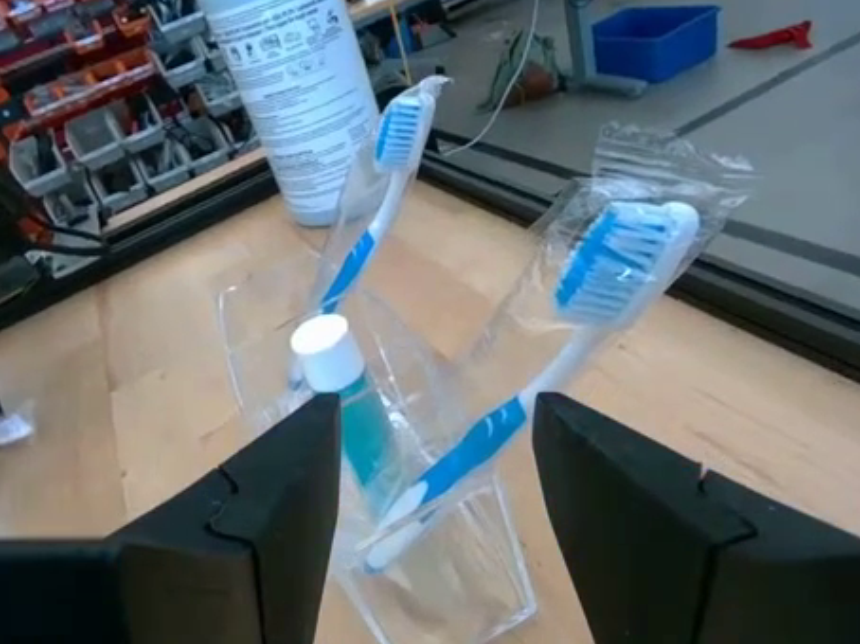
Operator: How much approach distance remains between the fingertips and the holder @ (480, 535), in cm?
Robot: 10.1 cm
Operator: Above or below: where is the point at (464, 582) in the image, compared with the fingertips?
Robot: Below
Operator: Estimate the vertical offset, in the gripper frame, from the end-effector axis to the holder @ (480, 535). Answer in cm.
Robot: Down by 11.3 cm
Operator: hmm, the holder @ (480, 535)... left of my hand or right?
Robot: Right
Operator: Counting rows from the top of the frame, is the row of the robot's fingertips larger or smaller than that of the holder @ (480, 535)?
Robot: Smaller
